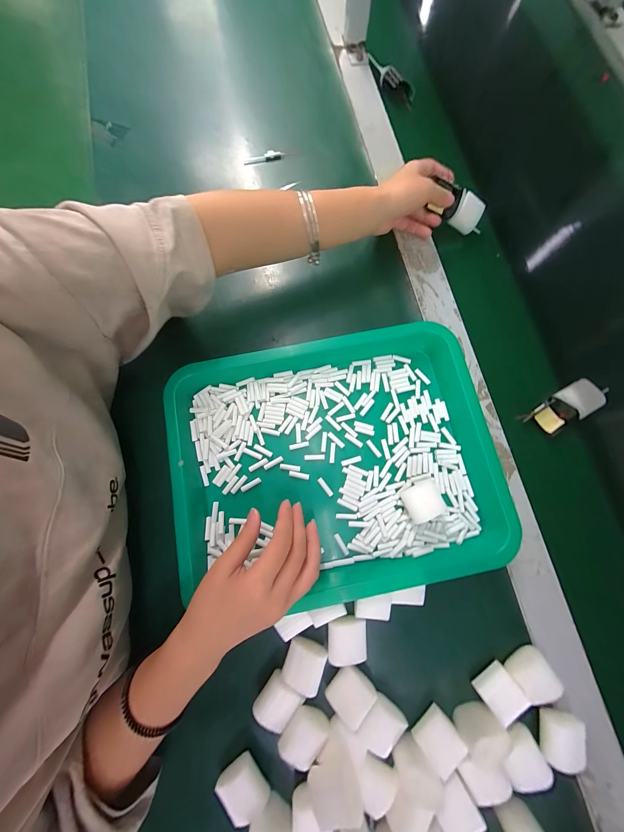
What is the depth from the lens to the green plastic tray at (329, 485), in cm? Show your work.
Edge pixels: (173, 523), (500, 460)
Real span across the view ≈ 35.2 cm
Apparent span = sqrt((500 - 173)^2 + (523 - 460)^2) = 333 px
Focal length ≈ 270 px
Distance = focal length * real span / apparent span = 270 * 35.2 / 333 = 28.5 cm
